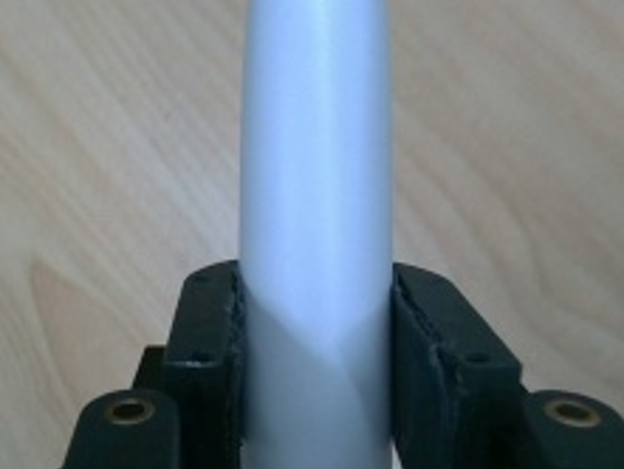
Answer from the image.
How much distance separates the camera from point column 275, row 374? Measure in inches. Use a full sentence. Point column 275, row 374 has a depth from the camera of 3.5 in.
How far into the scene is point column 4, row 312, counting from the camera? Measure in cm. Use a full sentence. In camera coordinates, point column 4, row 312 has a depth of 18.4 cm.
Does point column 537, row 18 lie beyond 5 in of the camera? Yes.
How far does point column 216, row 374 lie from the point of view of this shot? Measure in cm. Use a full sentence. From where the picture was taken, point column 216, row 374 is about 7.1 cm away.
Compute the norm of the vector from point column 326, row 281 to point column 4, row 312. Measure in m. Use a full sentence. The actual distance between point column 326, row 281 and point column 4, row 312 is close to 0.137 m.
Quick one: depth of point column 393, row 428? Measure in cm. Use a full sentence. The camera is separated from point column 393, row 428 by 9.4 cm.
